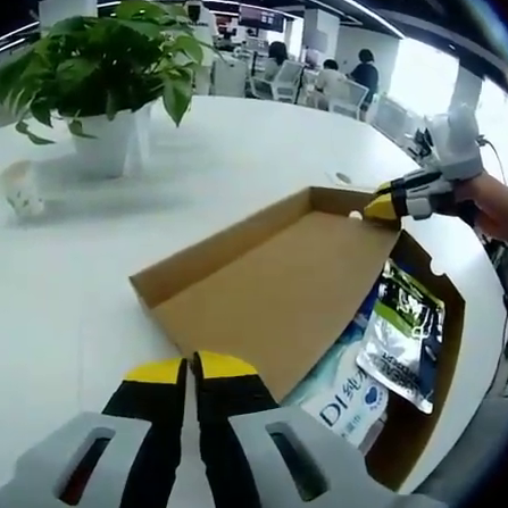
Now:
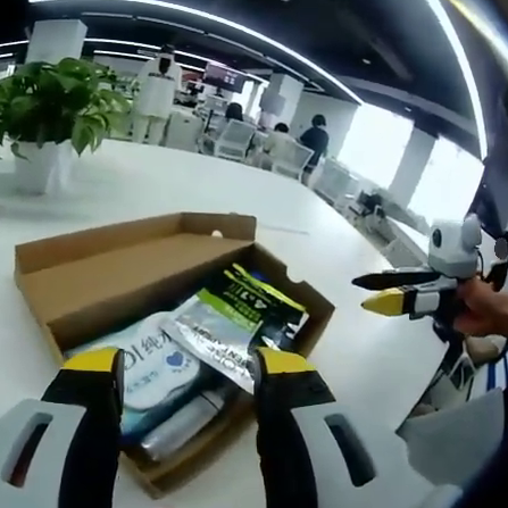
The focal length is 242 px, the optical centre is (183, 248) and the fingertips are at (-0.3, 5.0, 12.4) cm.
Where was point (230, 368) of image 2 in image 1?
[409, 390]
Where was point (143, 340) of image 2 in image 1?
[344, 385]
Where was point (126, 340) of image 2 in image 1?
[329, 389]
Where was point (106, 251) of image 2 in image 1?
[241, 255]
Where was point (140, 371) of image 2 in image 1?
[344, 419]
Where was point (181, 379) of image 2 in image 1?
[376, 414]
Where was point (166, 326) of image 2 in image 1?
[362, 362]
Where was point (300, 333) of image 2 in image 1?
[444, 335]
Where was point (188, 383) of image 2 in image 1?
[380, 417]
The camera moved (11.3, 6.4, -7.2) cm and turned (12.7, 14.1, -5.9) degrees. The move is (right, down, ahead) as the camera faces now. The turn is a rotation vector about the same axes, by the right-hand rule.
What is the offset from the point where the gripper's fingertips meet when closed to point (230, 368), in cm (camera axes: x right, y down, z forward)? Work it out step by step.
Match in image 1: (409, 390)
Lens distortion: too large to triangulate
Estimated depth ≈ 19.0 cm
Right of the camera ≈ 4.1 cm
Down from the camera ≈ 10.4 cm
From the fingertips = (right, down, depth) − fingertips = (4.1, 10.4, 19.0) − (-0.3, 5.0, 12.4) = (4.4, 5.4, 6.6) cm
Between the fingers? no
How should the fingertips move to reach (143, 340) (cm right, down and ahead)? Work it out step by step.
Match in image 1: (344, 385)
Lens distortion: too large to triangulate
Estimated depth ≈ 20.2 cm
Right of the camera ≈ -3.5 cm
Down from the camera ≈ 8.1 cm
From the fingertips = (right, down, depth) − fingertips = (-3.5, 8.1, 20.2) − (-0.3, 5.0, 12.4) = (-3.2, 3.1, 7.8) cm
Between the fingers? no
